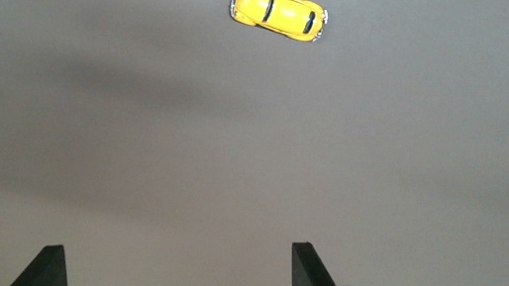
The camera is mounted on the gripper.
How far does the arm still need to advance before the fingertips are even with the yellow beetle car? 27.4 centimeters
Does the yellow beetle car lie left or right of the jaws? right
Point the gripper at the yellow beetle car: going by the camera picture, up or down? up
